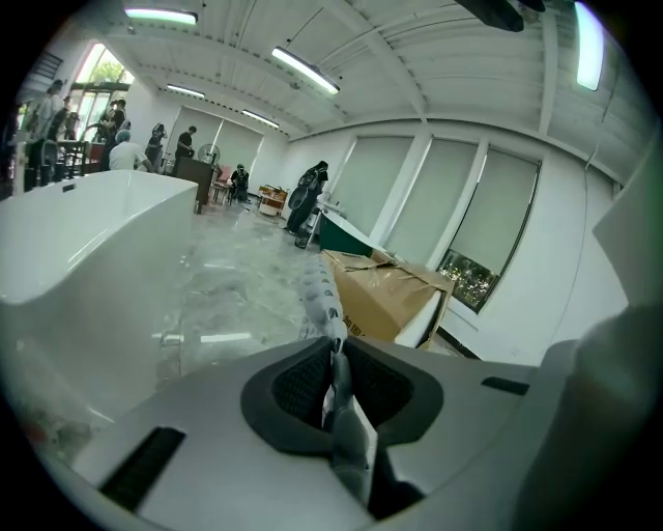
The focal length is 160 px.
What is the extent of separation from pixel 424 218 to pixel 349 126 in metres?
2.875

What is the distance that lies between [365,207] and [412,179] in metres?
0.951

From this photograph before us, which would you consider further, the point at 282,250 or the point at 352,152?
the point at 352,152

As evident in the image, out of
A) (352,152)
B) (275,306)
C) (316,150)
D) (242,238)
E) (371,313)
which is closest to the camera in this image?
(371,313)

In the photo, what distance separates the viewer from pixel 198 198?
1.738 metres

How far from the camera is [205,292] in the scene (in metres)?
0.823

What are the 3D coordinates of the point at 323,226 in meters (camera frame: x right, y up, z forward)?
(-0.156, 0.536, 2.298)

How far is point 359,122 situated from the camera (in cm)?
265.0

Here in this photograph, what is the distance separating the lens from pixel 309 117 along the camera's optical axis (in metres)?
3.327

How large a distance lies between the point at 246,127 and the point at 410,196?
5687 mm

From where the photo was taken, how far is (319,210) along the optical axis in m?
2.784

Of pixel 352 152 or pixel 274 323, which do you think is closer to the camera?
pixel 274 323

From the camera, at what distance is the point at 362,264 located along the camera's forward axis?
112.1cm

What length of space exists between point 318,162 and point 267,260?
3482 mm

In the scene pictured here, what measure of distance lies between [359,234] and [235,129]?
18.208 ft

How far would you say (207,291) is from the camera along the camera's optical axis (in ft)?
2.752

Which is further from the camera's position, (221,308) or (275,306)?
(275,306)

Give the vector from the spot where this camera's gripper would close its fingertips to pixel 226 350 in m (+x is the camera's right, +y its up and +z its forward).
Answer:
(-0.515, -0.360, 0.485)

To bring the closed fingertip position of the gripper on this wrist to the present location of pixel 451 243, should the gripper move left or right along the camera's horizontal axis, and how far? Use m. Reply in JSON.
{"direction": "right", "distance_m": 1.530}

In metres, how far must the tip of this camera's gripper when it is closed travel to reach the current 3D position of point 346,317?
0.807

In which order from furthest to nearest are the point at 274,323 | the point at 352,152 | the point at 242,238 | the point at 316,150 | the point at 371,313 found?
the point at 316,150 → the point at 352,152 → the point at 242,238 → the point at 274,323 → the point at 371,313

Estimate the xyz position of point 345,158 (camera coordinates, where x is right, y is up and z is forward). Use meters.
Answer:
(0.258, 2.397, 3.206)

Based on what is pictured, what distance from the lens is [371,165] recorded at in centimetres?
273.3

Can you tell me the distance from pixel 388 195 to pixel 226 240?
2458 mm

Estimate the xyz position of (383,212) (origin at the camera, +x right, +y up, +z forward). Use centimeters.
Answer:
(79.3, 80.6, 237.8)

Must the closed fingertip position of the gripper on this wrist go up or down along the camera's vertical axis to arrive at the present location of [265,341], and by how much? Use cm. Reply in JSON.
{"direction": "down", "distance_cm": 37.2}

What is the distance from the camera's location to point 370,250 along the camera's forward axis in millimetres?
1762
